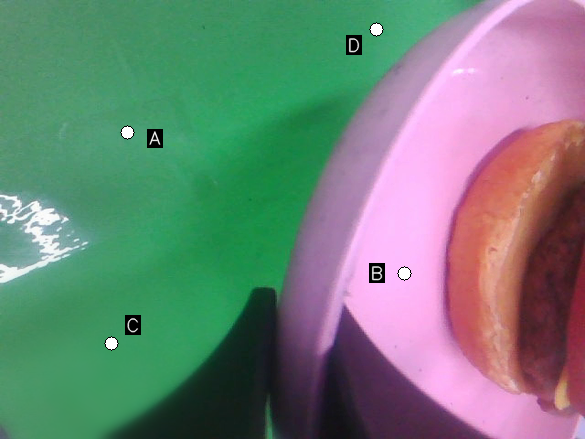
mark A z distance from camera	0.21 m
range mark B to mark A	0.13 m
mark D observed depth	0.27 m
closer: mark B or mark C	Mark B
